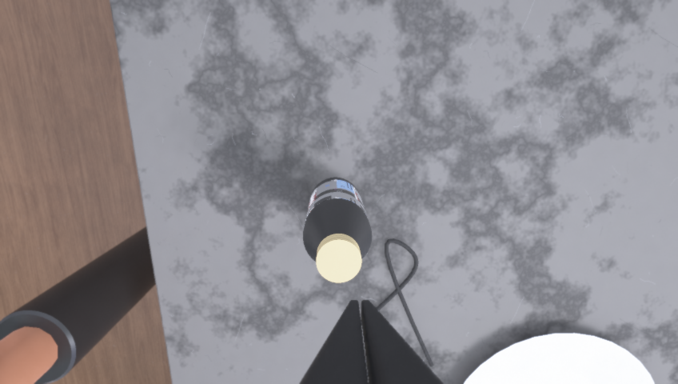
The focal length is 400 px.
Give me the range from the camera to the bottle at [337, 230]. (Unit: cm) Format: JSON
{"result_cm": 27.9}
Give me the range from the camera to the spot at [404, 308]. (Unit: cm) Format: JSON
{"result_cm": 45.0}
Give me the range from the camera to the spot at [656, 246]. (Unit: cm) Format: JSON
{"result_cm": 44.4}
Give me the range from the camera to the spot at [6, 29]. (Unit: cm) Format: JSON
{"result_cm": 118.7}
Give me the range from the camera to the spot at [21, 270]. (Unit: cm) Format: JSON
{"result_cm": 134.3}
